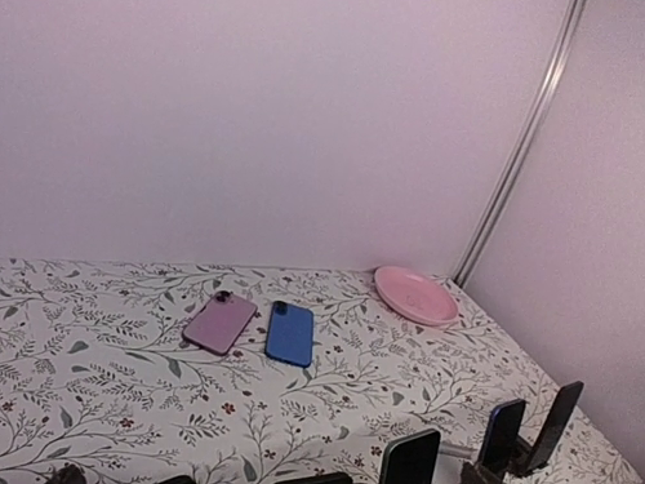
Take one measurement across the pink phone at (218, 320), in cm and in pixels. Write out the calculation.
True span ~ 6.9 cm
Edges: (202, 309), (238, 335)
Span in pixels = sqrt((238 - 202)**2 + (335 - 309)**2) = 44 px
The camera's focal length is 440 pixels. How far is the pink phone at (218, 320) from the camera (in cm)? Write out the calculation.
Depth = focal length * true span / span in pixels = 440 * 6.9 / 44 = 69.0 cm
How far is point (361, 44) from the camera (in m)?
0.660
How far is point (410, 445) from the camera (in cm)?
36.6
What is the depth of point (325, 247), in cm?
87.8
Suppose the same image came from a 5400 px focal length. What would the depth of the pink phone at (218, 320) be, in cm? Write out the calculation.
Depth = focal length * true span / span in pixels = 5400 * 6.9 / 44 = 846.8 cm
